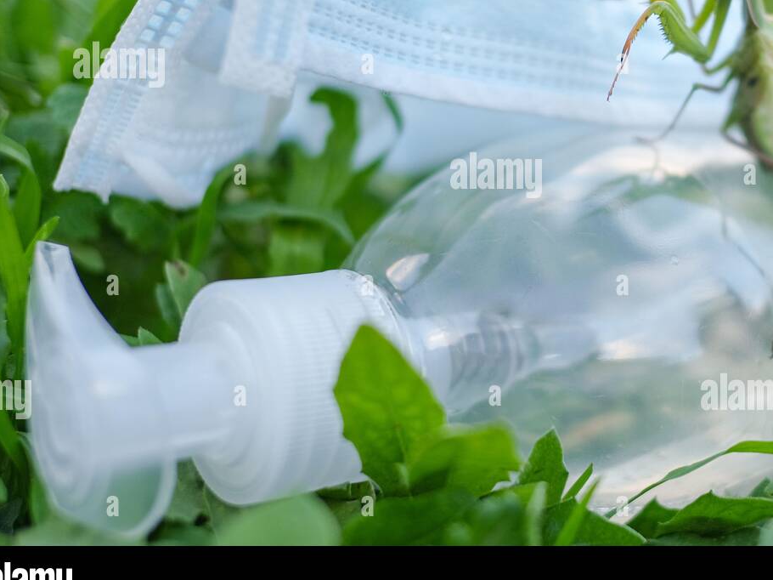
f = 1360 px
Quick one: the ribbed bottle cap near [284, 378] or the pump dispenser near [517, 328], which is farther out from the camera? The pump dispenser.
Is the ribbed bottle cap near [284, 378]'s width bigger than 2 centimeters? Yes.
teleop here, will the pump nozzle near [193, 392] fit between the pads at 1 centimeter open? No.
